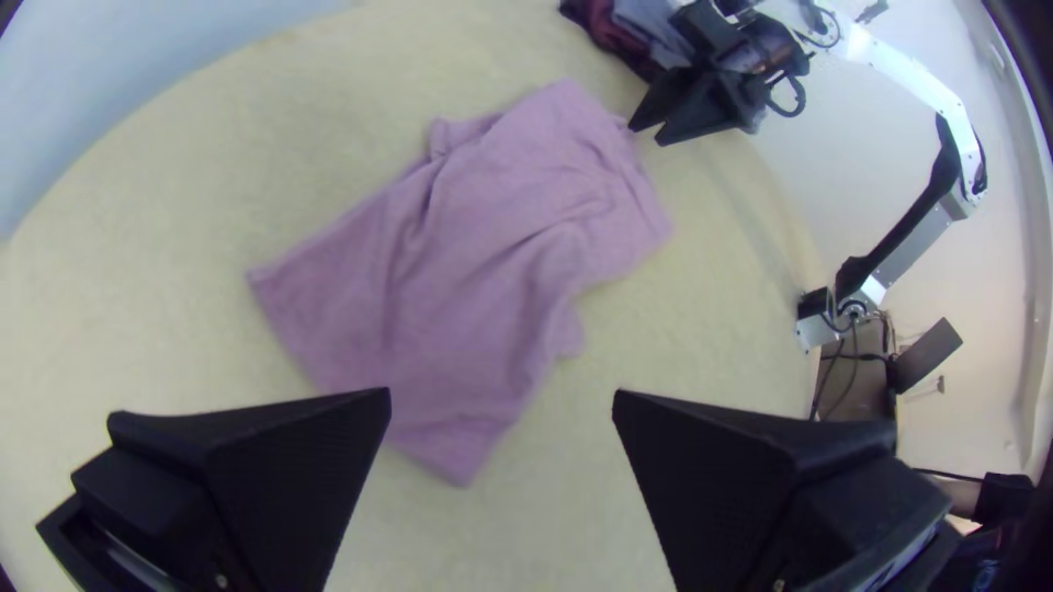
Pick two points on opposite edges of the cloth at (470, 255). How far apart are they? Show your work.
Real span ~ 17.3 cm
Edge pixels: (388, 186), (581, 348)
Span in the image = sqrt((581 - 388)**2 + (348 - 186)**2) = 252 px
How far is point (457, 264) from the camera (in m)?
0.238
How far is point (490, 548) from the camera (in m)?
0.201
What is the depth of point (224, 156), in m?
0.199
